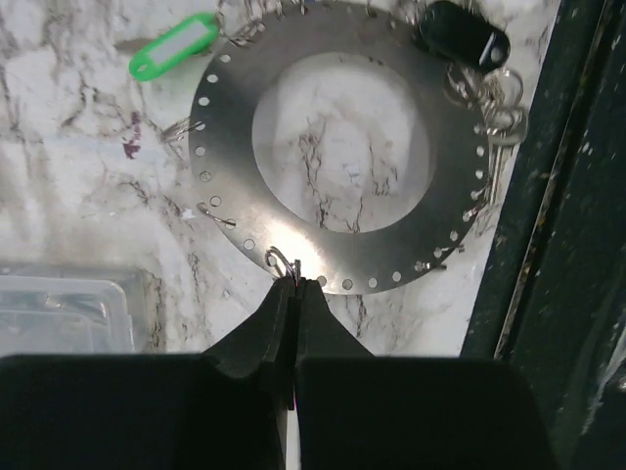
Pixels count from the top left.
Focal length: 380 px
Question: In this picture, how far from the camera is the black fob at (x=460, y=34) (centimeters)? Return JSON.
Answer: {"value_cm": 18.2}

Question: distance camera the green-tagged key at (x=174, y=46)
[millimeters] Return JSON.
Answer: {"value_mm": 181}

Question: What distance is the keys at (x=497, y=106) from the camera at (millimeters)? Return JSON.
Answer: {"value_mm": 200}

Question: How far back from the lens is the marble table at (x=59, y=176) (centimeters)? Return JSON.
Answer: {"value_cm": 21.3}

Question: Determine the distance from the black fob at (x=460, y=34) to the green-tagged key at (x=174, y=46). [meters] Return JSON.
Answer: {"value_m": 0.137}

